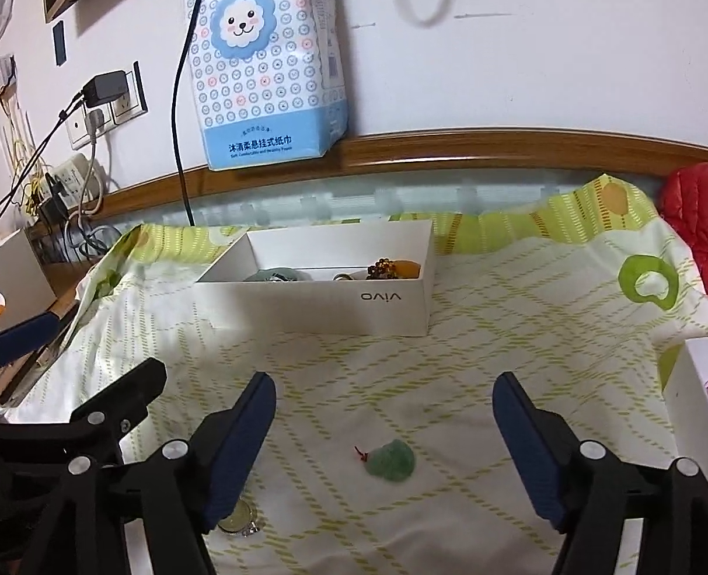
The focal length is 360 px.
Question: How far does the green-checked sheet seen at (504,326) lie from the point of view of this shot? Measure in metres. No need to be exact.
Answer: 0.23 m

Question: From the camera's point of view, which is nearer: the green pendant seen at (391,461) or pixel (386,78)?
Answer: the green pendant seen at (391,461)

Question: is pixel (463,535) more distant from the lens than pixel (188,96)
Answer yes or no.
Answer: no

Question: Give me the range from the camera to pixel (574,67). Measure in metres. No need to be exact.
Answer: 0.27 m

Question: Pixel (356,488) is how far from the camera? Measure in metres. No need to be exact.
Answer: 0.16 m

